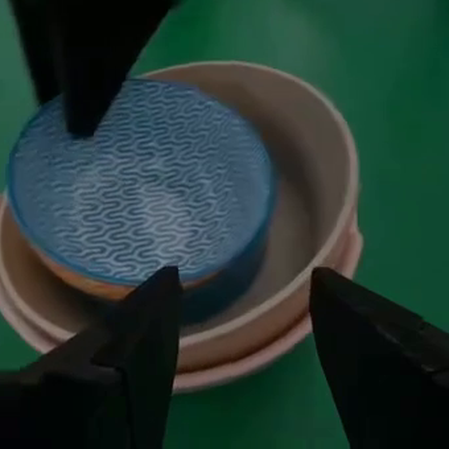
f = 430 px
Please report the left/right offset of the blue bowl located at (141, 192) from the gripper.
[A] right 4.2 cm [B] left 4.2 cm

[B] left 4.2 cm

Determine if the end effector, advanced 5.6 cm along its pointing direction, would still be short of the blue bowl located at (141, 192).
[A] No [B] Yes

[B] Yes

